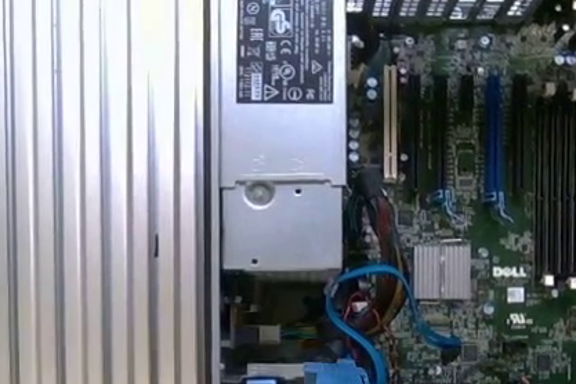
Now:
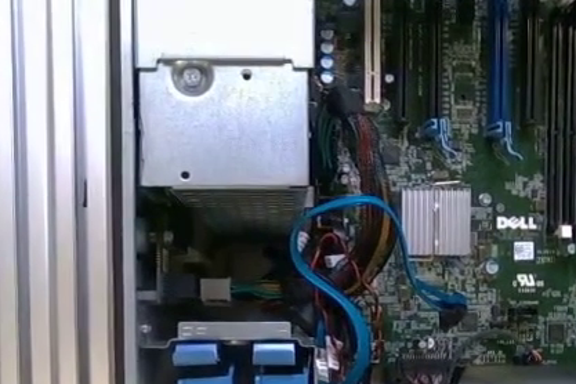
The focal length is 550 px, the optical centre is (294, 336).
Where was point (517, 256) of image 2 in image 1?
[510, 299]
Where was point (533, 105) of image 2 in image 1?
[523, 176]
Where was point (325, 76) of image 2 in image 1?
[352, 156]
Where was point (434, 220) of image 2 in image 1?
[440, 270]
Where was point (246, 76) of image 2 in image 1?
[298, 191]
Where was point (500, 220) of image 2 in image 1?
[496, 269]
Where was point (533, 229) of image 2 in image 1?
[523, 277]
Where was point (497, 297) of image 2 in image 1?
[494, 333]
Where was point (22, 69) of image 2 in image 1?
[109, 149]
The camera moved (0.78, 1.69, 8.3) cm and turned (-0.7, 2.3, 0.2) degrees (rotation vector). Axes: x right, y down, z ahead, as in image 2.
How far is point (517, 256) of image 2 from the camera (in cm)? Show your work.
Same point in image 1: (510, 299)
Lens distortion: small
With the camera's turn undone = (510, 299) rotated by (0.7, -2.3, -0.2) degrees = (485, 292)
Shift in y = 292 − 256 = 36 px
Pixels from centre = 292 − 336 = -44 px
Depth = (focal length × move down − pixels from centre × move ahead) ÷ shift = (550 × 1.69 − (-44) × 8.3) ÷ 36 = (929.5 − (-365.2)) ÷ 36 = 1294.7 ÷ 36 = 36.0 cm
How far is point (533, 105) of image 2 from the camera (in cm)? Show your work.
Same point in image 1: (523, 176)
Lens distortion: small
With the camera's turn undone = (523, 176) rotated by (0.7, -2.3, -0.2) degrees = (498, 171)
Shift in y = 171 − 105 = 66 px
Pixels from centre = 171 − 336 = -165 px
Depth = (focal length × move down − pixels from centre × move ahead) ÷ shift = (550 × 1.69 − (-165) × 8.3) ÷ 66 = (929.5 − (-1369.5)) ÷ 66 = 2299 ÷ 66 = 34.8 cm
